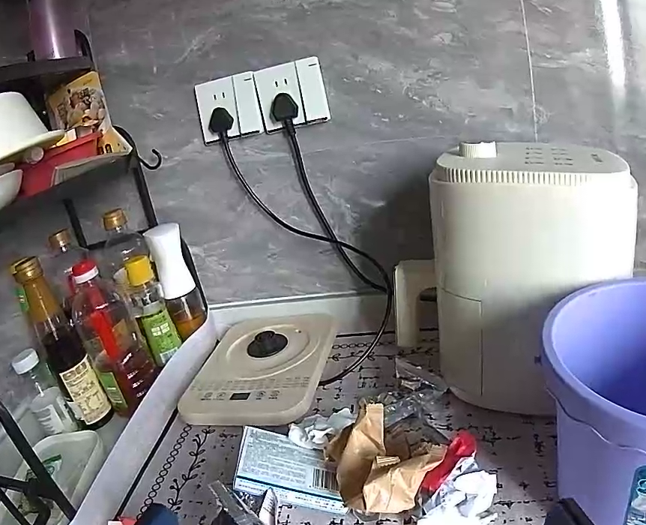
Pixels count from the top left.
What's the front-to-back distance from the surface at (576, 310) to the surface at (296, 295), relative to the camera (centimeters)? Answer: 37.2 cm.
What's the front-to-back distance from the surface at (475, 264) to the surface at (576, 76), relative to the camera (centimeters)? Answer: 10.0 cm.
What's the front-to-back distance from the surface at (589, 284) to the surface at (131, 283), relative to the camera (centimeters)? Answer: 23.8 cm.
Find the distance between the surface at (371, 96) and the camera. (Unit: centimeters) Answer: 56.4 cm.
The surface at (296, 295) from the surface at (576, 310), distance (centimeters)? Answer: 44.1 cm.
